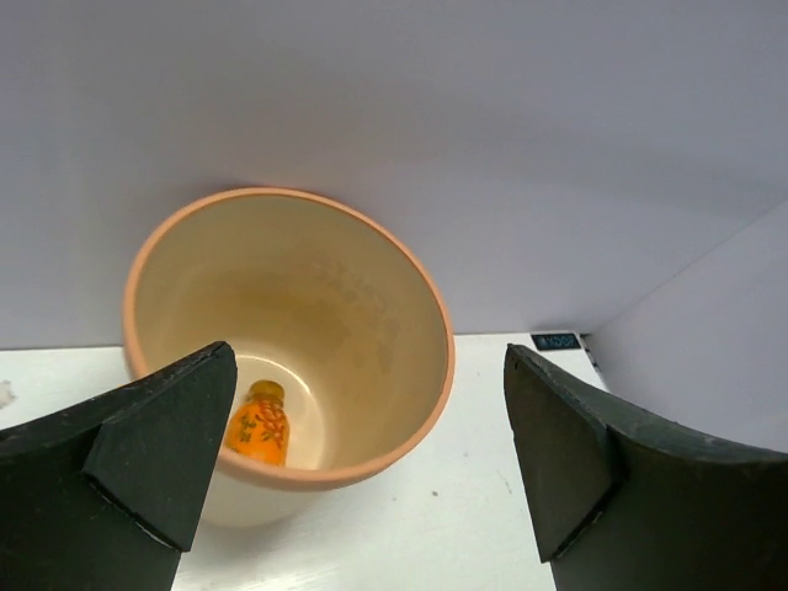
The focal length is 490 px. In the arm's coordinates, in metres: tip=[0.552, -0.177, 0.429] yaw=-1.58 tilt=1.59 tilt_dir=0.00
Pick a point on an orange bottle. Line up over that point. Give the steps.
Orange bottle: pixel (259, 426)
Going straight down, the gripper lands at: (192, 583)
Error right in the picture ≈ 0.023 m
Error up in the picture ≈ 0.128 m
Picture right, in the arm's axes = (cos(yaw), sin(yaw)) = (cos(-1.58), sin(-1.58)) = (-0.009, -1.000)
Picture up, in the arm's axes = (-sin(yaw), cos(yaw)) = (1.000, -0.009)
Move = error right × picture right + error up × picture up = 0.023 × (-0.009, -1.000) + 0.128 × (1.000, -0.009) = (0.128, -0.024) m
New position = tip + move = (0.552, -0.177) + (0.128, -0.024) = (0.680, -0.201) m
Length of the move = √(0.128² + (-0.024)²) = 0.130 m
Lined up to begin with (within 0.02 m)? 0.130 ≥ 0.02, so no
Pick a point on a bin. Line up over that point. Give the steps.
Bin: pixel (419, 296)
Going straight down, the gripper lands at: (192, 583)
Error right in the picture ≈ 0.110 m
Error up in the picture ≈ 0.192 m
Picture right, in the arm's axes = (cos(yaw), sin(yaw)) = (cos(-1.58), sin(-1.58)) = (-0.009, -1.000)
Picture up, in the arm's axes = (-sin(yaw), cos(yaw)) = (1.000, -0.009)
Move = error right × picture right + error up × picture up = 0.110 × (-0.009, -1.000) + 0.192 × (1.000, -0.009) = (0.191, -0.112) m
New position = tip + move = (0.552, -0.177) + (0.191, -0.112) = (0.743, -0.289) m
Length of the move = √(0.191² + (-0.112)²) = 0.221 m
Lined up to begin with (within 0.02 m)? 0.221 ≥ 0.02, so no
